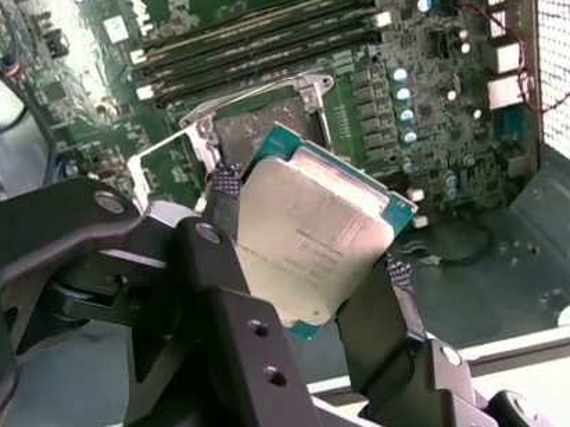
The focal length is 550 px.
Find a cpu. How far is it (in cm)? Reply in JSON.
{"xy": [311, 236], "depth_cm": 14.2}
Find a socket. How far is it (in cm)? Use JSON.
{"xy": [265, 107], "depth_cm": 35.4}
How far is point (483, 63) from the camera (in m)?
0.34
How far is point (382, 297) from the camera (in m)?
0.14
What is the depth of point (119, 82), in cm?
35.0
